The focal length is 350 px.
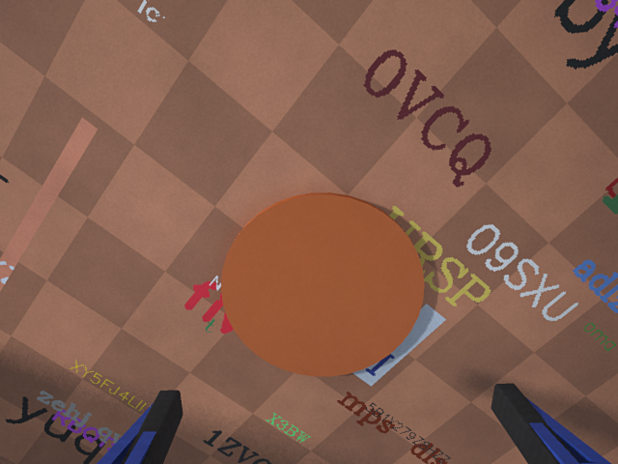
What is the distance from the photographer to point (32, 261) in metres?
0.154

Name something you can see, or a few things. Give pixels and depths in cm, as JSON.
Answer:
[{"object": "coaster", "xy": [323, 284], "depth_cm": 15.0}]

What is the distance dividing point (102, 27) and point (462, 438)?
241 mm

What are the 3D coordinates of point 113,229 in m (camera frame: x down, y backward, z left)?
(-0.001, -0.148, 0.083)

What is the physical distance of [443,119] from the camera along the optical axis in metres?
0.131

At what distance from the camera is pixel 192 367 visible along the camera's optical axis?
17.0 cm

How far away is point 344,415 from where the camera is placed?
0.177 metres

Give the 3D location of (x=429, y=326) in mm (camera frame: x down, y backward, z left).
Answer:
(43, -160, -55)

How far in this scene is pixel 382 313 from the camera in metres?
0.153

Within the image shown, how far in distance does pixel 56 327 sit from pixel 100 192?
0.238ft

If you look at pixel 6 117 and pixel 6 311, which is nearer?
pixel 6 117

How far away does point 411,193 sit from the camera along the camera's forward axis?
14.0 centimetres

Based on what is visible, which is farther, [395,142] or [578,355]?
[578,355]

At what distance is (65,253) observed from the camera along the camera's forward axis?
153mm

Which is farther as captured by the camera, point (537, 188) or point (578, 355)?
point (578, 355)

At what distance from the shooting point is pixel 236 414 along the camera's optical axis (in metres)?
0.179

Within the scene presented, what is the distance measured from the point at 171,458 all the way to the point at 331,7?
0.744 feet

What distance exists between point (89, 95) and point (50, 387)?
0.475 ft
